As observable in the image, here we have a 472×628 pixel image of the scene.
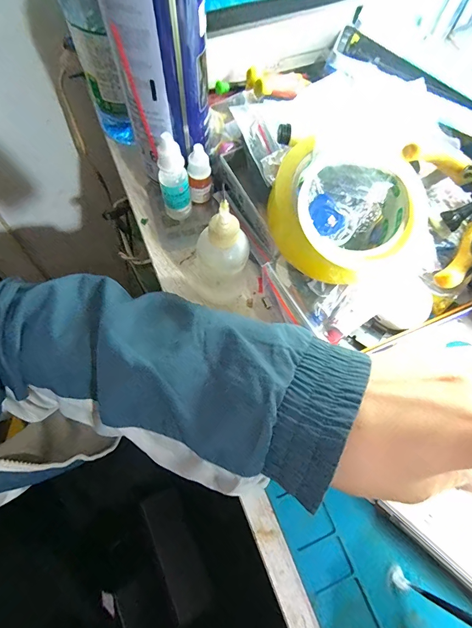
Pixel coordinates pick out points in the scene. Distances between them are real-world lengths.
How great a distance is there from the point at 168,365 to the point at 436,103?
0.969 ft

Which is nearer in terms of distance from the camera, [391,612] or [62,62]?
[391,612]

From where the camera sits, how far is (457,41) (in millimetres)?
366

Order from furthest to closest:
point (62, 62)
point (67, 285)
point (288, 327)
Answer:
point (62, 62) > point (67, 285) > point (288, 327)

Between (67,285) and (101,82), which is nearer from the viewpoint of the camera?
(67,285)

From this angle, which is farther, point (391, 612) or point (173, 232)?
point (173, 232)

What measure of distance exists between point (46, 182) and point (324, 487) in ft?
1.812

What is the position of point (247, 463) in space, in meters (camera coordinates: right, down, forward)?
(0.006, 0.071, 0.163)

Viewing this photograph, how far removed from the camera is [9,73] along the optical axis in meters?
0.388

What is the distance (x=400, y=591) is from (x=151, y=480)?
0.298 meters

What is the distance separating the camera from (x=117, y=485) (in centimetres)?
41.3

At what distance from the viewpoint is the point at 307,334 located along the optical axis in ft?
0.655

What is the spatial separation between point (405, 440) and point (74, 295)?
8.94 inches

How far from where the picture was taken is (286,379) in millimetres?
170

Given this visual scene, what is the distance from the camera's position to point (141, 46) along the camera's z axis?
0.208m

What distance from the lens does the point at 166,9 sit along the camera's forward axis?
0.639 ft

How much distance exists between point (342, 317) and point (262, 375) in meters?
0.107

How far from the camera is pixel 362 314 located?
248mm

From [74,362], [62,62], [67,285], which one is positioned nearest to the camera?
[74,362]

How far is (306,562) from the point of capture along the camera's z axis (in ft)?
0.705

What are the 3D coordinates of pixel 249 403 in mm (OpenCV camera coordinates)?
(7, 43, 166)

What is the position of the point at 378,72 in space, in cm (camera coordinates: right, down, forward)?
(11.8, -20.1, 28.5)

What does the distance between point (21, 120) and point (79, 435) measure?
1.324 feet
